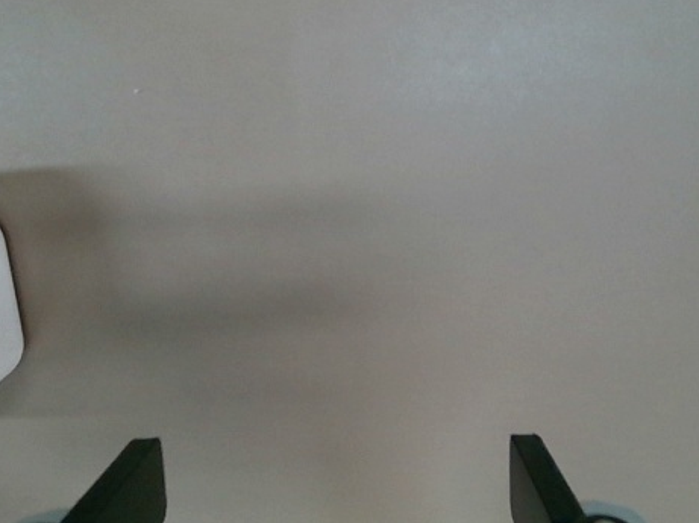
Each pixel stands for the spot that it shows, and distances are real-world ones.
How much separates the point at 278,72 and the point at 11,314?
14.87 inches

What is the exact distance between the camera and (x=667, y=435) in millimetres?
636

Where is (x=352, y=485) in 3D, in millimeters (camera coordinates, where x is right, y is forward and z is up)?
(4, 681, -256)

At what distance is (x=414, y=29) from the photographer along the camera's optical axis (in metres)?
0.553

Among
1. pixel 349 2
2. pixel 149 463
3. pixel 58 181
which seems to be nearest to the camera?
pixel 149 463

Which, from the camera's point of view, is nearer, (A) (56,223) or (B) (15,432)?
(A) (56,223)

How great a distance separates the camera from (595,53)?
1.787 feet

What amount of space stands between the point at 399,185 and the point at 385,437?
282mm

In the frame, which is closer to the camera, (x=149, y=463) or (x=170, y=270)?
(x=149, y=463)

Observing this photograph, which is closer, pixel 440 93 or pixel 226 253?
pixel 440 93

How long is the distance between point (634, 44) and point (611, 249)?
0.202 meters

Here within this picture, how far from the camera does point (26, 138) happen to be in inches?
24.05

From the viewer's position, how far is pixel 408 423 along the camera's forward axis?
65.6 centimetres

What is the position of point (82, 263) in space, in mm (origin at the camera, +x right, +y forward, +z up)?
(-285, 640, -1)

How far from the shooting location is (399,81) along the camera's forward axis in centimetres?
56.6

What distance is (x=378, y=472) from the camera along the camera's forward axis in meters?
0.674

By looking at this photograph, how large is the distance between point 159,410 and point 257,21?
0.433 m

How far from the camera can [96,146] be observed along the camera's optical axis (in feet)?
1.992

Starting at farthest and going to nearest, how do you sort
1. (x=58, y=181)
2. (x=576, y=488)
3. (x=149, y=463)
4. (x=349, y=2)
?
(x=576, y=488) → (x=58, y=181) → (x=349, y=2) → (x=149, y=463)

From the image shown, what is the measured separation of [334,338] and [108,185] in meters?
0.286

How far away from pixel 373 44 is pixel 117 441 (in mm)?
523

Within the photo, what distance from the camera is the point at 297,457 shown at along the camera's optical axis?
677 mm

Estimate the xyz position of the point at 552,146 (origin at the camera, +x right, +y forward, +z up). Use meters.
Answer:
(0.202, 0.570, 0.115)
